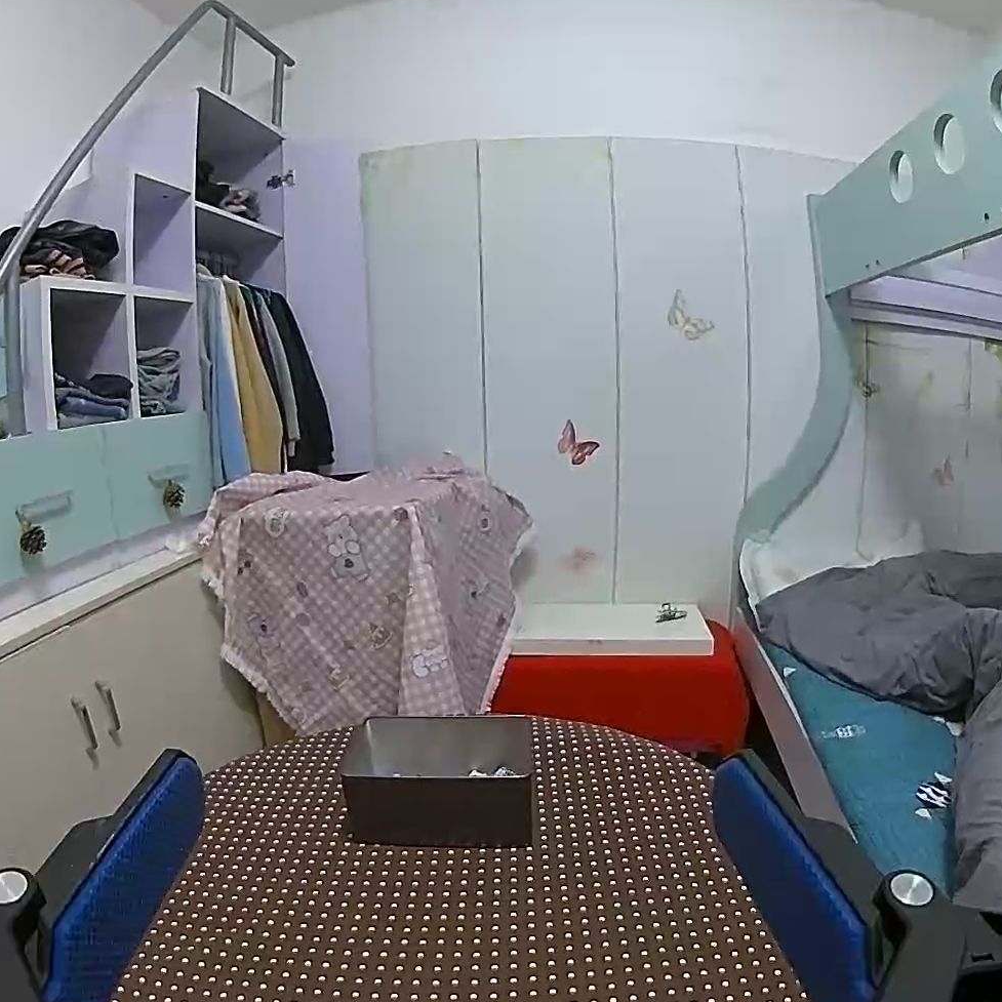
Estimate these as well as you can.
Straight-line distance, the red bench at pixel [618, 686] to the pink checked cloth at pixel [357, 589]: 76.0 centimetres.
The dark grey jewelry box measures 13.8 centimetres across.
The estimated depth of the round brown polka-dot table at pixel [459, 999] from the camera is 31.3 centimetres.
